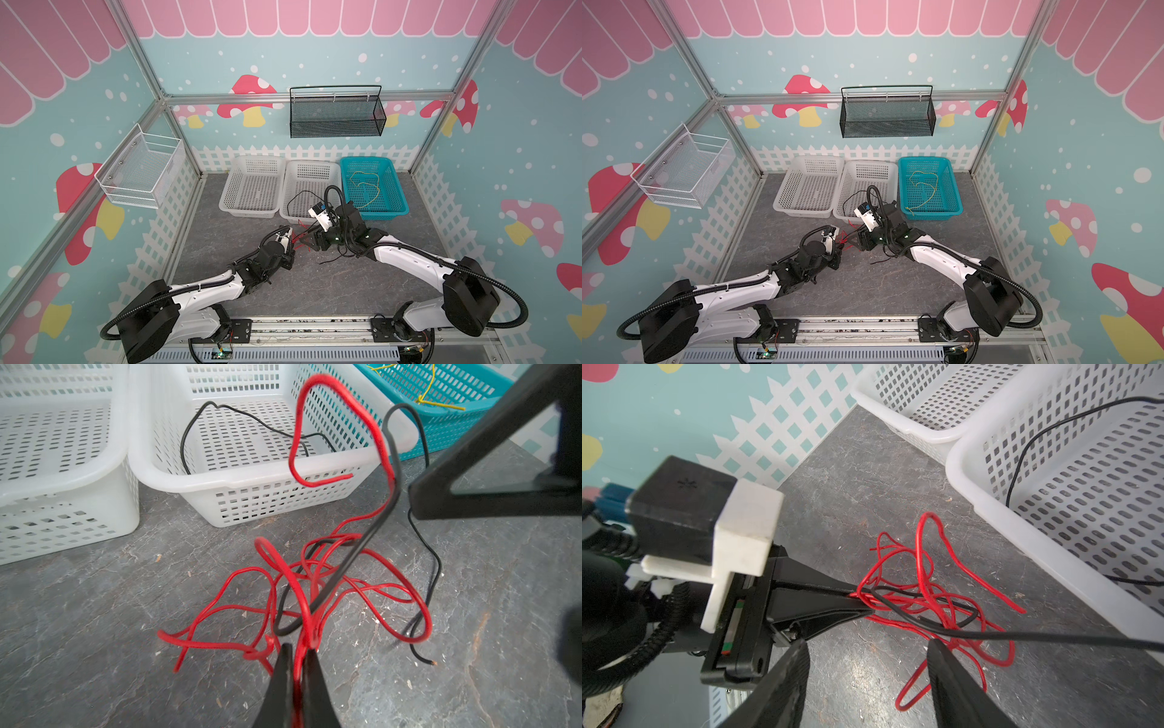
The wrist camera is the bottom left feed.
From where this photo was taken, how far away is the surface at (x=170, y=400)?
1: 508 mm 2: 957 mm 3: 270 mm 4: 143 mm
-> 3
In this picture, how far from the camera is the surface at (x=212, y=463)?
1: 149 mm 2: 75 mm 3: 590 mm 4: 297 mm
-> 4
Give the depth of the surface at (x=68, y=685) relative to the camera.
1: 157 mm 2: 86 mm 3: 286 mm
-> 1
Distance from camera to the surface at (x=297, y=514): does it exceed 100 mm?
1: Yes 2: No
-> 1
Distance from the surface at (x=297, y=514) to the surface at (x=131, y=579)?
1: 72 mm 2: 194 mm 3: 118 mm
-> 2
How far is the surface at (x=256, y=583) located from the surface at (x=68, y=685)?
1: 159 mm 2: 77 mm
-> 1
